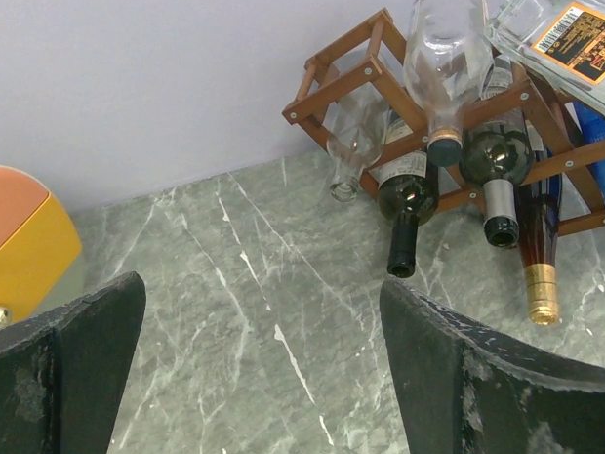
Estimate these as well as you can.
At which pixel can you see a brown gold-foiled bottle, and how far away, in m? Write null for anything that's not in the picture.
(x=540, y=240), 0.495 m
